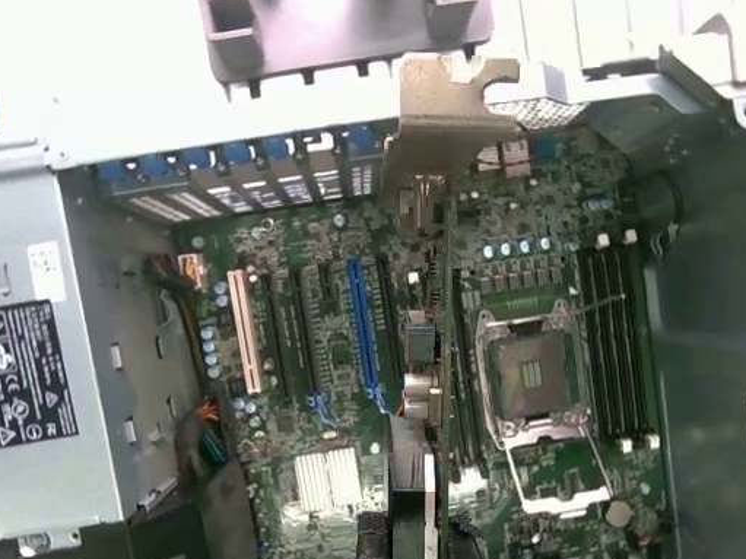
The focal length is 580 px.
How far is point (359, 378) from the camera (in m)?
0.413
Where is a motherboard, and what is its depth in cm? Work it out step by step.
Position in the image: (313, 295)
Endpoints: (230, 417), (645, 328)
Span in pixels = √((645 - 230)² + (417 - 328)²) = 424 px
True span ≈ 30.5 cm
Depth = focal length × true span / span in pixels = 580 × 30.5 / 424 = 41.7 cm
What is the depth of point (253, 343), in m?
0.398
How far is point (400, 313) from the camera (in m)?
0.409
